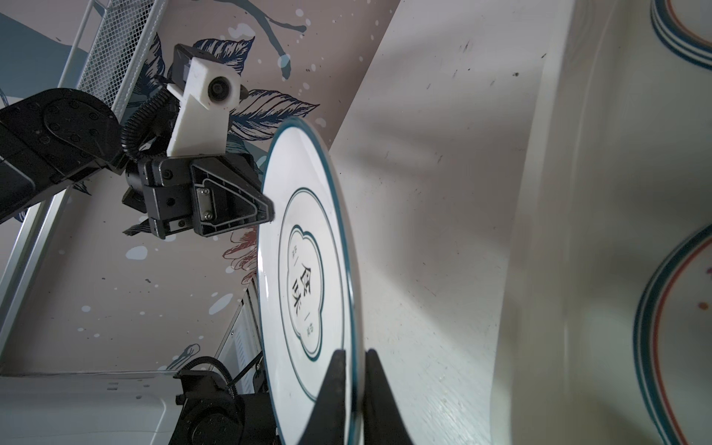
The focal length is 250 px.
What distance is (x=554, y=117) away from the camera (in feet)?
0.466

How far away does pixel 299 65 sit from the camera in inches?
20.39

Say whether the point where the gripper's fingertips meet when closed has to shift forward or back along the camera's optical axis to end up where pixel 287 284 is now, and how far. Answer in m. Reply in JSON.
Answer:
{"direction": "forward", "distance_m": 0.087}

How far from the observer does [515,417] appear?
0.120 metres

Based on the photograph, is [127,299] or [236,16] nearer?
[236,16]

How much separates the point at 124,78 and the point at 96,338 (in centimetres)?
48.2

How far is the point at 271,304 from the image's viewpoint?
20.8 cm

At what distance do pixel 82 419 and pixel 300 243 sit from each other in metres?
0.286

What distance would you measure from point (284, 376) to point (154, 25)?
485mm

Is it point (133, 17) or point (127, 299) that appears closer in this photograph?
point (133, 17)

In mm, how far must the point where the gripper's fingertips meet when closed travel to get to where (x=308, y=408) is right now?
84

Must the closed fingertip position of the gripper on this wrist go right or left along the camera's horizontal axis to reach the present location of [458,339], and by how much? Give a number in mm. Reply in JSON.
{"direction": "right", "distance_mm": 96}

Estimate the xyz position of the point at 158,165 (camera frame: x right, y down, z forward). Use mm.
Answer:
(-155, -39, 197)

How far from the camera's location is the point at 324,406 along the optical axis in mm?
68

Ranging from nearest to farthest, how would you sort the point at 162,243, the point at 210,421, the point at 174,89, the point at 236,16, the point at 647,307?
1. the point at 647,307
2. the point at 174,89
3. the point at 210,421
4. the point at 236,16
5. the point at 162,243

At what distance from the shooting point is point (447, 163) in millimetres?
298

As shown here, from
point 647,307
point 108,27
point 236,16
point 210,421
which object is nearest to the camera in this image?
point 647,307

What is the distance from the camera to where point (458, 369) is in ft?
0.727

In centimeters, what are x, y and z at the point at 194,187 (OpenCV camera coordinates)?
(-13.6, -2.5, 21.3)

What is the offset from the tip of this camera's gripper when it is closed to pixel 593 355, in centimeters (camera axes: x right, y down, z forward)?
(15.1, 3.0, 6.3)

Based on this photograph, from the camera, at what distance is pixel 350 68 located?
1.867 feet

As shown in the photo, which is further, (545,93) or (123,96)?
(123,96)

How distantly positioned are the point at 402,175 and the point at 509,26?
0.656ft

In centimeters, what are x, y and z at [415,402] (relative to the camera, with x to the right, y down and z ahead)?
(5.9, 16.5, 24.0)

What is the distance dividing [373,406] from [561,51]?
0.198 metres

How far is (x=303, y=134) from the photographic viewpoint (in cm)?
13.4

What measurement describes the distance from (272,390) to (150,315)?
52.6 cm
